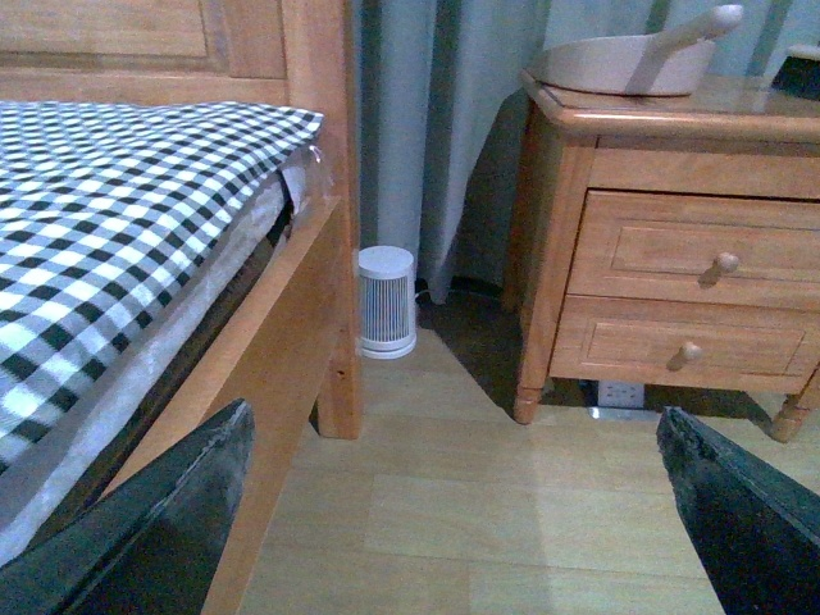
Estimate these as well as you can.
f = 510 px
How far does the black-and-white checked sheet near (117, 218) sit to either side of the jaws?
Roughly 15.5 centimeters left.

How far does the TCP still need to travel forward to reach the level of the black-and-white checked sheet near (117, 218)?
I'd say 16.7 centimeters.

